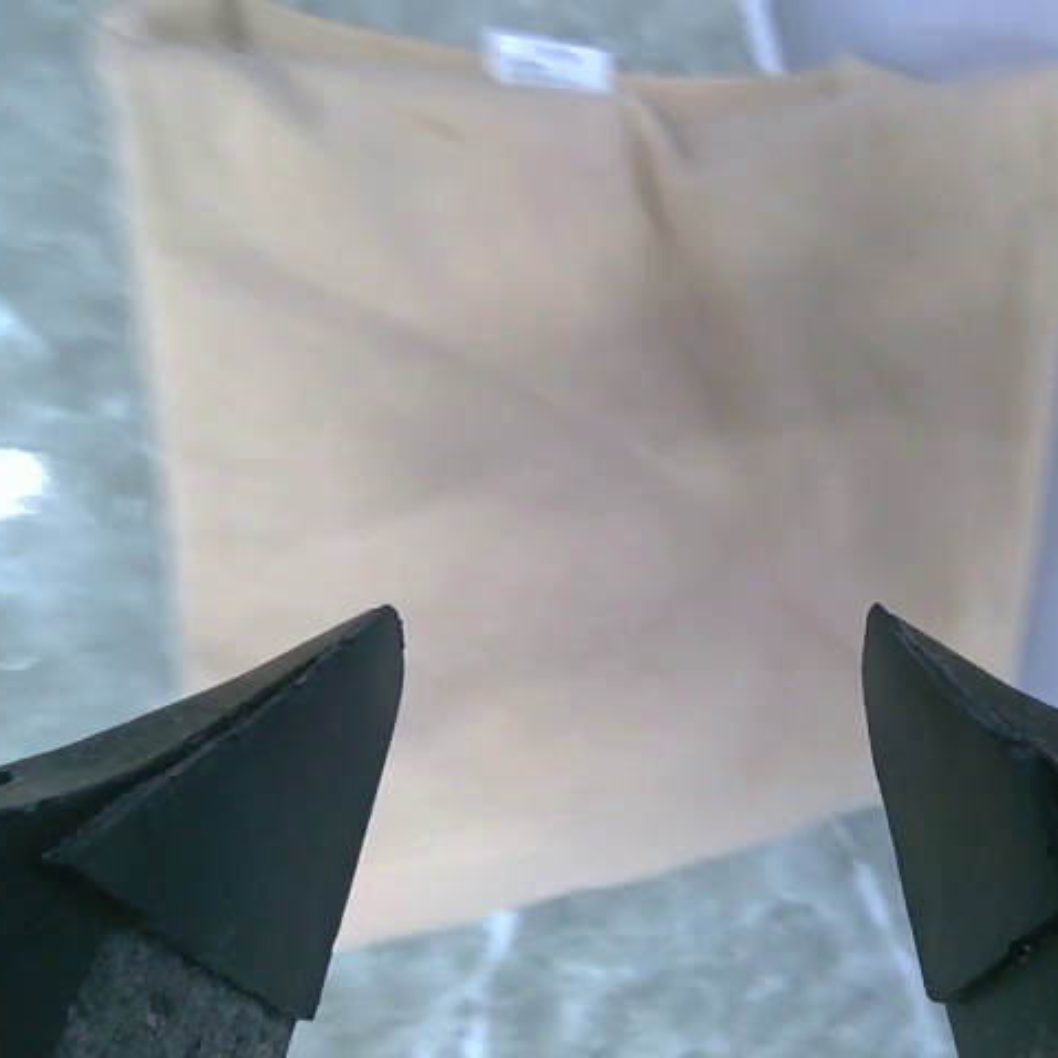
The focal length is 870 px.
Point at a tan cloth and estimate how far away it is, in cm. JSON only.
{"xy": [633, 384], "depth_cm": 24.2}
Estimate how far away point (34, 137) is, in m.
0.183
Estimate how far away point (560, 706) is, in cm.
25.1
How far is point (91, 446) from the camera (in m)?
0.197
